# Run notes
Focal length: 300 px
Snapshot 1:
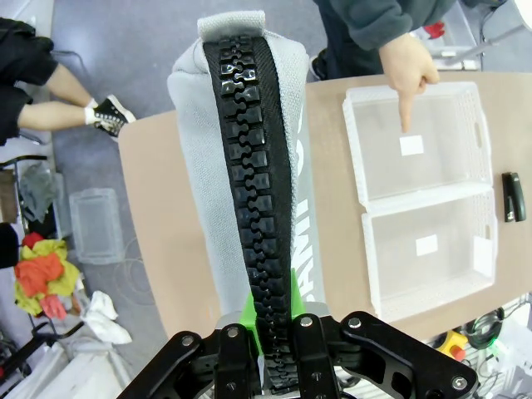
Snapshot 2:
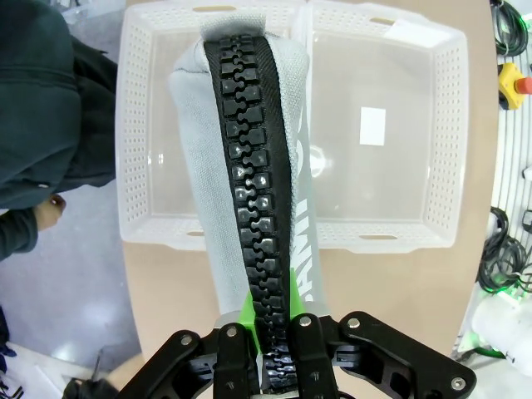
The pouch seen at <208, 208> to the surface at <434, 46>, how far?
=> 405 mm
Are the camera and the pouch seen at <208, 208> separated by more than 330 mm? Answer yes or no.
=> No
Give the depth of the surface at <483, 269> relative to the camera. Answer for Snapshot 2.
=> 548 mm
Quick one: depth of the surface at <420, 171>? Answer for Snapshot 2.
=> 396 mm
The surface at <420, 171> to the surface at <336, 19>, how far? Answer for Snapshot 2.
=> 239 mm
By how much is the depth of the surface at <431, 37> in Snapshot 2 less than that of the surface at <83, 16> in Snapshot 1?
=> 985 mm
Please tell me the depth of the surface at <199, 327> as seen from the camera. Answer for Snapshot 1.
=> 578 mm
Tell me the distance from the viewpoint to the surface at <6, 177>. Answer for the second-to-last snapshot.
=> 1219 mm
